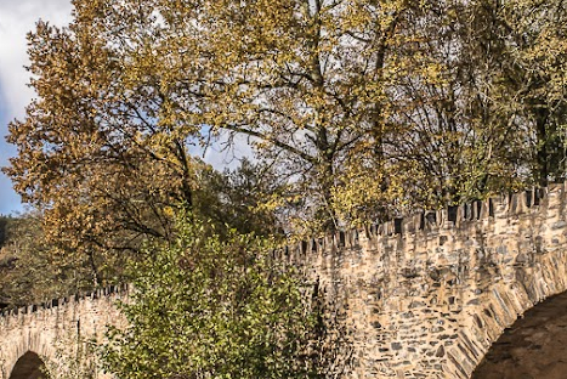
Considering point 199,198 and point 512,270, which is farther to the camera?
point 199,198

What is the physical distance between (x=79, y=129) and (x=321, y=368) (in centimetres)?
1112

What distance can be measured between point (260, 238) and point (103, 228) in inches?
323

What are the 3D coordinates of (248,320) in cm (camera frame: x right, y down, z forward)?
(-47, 177, 1306)

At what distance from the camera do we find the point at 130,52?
21241mm

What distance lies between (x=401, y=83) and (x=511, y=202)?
8061 mm

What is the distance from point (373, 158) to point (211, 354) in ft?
21.6

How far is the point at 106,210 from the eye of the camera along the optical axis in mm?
22279

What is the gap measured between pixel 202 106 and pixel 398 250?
8673 mm

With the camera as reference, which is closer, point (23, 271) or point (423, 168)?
point (423, 168)

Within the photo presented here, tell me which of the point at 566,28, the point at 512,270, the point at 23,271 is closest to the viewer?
the point at 512,270

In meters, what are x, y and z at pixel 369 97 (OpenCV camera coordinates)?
(1.56, -1.66, 17.10)

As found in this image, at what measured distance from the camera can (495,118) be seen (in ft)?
60.3

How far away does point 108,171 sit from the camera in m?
22.4

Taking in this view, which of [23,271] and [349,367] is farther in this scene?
[23,271]

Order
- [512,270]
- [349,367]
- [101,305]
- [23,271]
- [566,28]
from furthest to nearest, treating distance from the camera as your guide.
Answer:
1. [23,271]
2. [101,305]
3. [566,28]
4. [349,367]
5. [512,270]

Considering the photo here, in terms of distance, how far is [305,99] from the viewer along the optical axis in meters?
17.5

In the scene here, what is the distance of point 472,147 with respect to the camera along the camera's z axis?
18.0m

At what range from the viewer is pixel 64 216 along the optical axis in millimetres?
21676

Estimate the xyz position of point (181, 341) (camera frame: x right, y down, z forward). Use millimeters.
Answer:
(-1389, 2092, 13293)

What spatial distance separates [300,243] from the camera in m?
13.9

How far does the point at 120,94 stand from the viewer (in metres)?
22.1

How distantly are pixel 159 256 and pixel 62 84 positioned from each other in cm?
962
